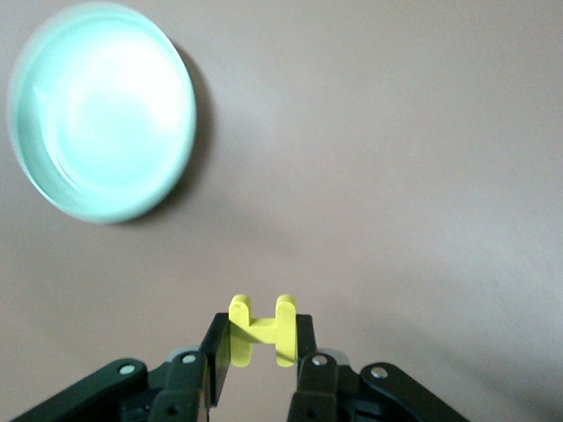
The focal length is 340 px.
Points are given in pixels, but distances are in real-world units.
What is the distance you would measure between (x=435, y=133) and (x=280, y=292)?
0.649 ft

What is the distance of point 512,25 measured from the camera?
0.273m

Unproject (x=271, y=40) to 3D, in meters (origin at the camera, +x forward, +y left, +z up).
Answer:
(0.311, 0.012, 0.161)

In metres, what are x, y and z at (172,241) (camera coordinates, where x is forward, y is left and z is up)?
(0.342, 0.112, -0.027)

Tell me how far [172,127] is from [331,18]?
17.5 cm

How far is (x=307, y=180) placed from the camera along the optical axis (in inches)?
12.29

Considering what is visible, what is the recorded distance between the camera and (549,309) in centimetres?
27.9

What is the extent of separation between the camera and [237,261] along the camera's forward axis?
1.082ft

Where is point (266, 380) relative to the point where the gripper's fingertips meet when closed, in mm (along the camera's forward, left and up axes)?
(166, 7, -99)

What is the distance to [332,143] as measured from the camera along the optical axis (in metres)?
0.306

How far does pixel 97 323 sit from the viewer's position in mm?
365

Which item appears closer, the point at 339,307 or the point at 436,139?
the point at 436,139

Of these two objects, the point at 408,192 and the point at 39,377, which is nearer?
the point at 408,192

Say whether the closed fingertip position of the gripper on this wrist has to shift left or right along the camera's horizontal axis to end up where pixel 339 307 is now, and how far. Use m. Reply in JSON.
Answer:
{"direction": "right", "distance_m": 0.061}

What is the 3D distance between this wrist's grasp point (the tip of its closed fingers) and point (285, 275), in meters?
0.157

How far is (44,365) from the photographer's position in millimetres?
381

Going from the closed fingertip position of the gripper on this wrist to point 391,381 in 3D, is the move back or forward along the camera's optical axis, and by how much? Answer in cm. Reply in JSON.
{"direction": "back", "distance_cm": 6.0}

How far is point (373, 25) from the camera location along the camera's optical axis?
294 millimetres

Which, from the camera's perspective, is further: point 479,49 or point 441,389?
point 441,389

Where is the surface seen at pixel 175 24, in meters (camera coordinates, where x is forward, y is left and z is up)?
(0.329, 0.106, 0.185)

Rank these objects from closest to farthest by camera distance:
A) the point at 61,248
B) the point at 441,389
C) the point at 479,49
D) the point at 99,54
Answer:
the point at 479,49 → the point at 441,389 → the point at 99,54 → the point at 61,248

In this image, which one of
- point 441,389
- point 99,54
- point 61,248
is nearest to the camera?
point 441,389

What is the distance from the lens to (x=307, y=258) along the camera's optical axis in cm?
31.6

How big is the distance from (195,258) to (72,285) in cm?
15.0

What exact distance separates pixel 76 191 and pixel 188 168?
122 millimetres

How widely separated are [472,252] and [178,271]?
0.898 feet

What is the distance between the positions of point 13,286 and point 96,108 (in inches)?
8.88
